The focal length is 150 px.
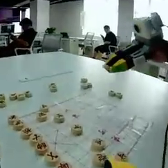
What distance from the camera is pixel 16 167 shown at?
19.2cm

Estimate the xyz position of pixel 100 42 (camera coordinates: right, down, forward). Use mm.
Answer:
(633, -1457, 5034)

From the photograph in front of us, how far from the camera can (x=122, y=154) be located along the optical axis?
248 millimetres

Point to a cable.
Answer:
(166, 130)

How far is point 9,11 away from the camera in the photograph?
8.607ft

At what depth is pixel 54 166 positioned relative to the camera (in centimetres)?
21.2

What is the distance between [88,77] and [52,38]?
8.896ft

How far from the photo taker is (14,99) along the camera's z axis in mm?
405

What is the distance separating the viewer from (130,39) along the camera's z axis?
465.9 cm

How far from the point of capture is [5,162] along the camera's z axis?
195 mm

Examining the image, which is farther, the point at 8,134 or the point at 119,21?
the point at 119,21

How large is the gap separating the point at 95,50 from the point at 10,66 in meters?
4.183

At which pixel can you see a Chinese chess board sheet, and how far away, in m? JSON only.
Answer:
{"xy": [106, 124], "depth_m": 0.357}

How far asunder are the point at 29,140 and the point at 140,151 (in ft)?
0.773

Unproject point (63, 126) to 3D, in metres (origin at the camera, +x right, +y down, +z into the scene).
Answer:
(-0.044, 0.099, 0.323)

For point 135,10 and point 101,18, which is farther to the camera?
point 101,18

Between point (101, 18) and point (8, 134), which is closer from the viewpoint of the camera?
point (8, 134)

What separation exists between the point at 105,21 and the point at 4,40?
3.572 m

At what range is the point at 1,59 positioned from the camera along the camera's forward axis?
914 mm
